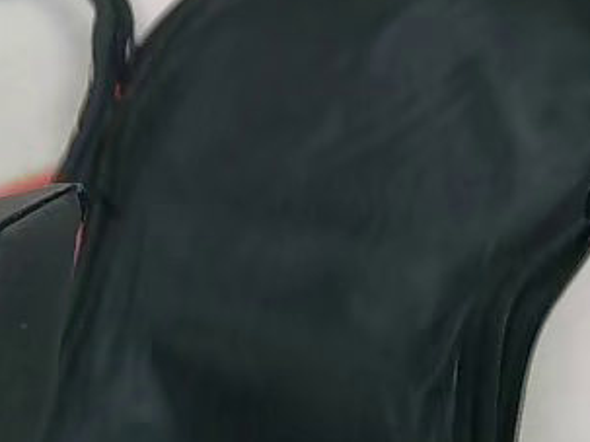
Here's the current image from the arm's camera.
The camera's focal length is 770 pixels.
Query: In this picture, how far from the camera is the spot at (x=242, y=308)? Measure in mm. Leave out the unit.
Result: 222
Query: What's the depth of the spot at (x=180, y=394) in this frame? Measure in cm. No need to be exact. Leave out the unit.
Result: 21
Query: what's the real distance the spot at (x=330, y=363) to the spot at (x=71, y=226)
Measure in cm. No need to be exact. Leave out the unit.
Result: 12
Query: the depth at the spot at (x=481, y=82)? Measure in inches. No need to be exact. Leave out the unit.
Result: 10
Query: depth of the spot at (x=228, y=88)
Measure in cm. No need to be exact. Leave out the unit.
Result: 27
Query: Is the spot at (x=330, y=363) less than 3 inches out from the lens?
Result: no
